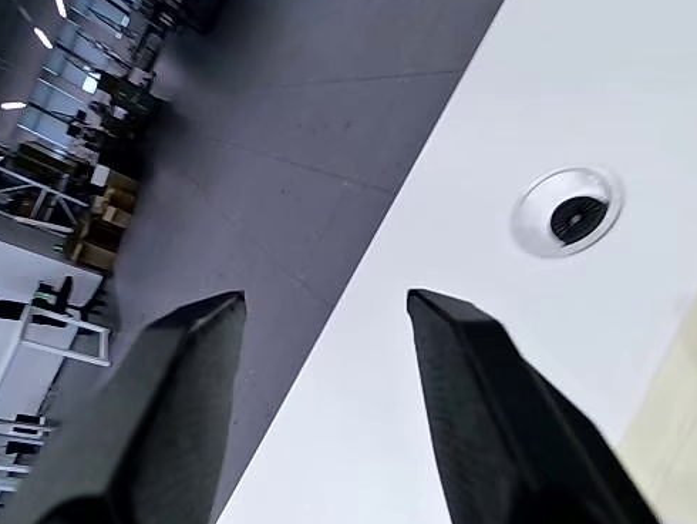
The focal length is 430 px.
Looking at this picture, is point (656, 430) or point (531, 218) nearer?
point (656, 430)

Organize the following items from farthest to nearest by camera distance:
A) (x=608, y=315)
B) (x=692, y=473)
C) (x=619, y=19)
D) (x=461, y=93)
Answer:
(x=461, y=93)
(x=619, y=19)
(x=608, y=315)
(x=692, y=473)

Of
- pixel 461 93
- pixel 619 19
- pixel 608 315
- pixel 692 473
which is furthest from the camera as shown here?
pixel 461 93

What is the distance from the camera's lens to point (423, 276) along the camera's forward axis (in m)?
0.34

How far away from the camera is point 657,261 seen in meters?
0.21

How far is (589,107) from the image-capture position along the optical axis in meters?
0.29

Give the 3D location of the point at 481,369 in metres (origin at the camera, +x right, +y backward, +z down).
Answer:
(0.020, -0.064, 0.016)

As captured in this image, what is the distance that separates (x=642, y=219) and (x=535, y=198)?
7.1 cm

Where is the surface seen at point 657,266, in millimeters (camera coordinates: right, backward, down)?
(153, -211, 3)

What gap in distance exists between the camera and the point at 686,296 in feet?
0.64

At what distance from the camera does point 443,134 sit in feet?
1.32

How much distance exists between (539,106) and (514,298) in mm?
153

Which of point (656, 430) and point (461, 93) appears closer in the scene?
point (656, 430)

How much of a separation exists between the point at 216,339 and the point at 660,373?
20.2 cm

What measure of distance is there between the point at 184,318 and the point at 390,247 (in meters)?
0.32

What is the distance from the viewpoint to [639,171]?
0.24 m

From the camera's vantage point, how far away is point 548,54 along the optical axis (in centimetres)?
34.3

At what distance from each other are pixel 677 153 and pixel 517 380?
236 mm

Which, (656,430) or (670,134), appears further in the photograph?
(670,134)

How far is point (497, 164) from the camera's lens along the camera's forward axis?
331mm

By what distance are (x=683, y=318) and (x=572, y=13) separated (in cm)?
26.2

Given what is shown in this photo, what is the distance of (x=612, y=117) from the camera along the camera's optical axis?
0.27 meters

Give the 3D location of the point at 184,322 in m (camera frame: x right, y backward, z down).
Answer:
(-0.029, -0.076, 0.011)
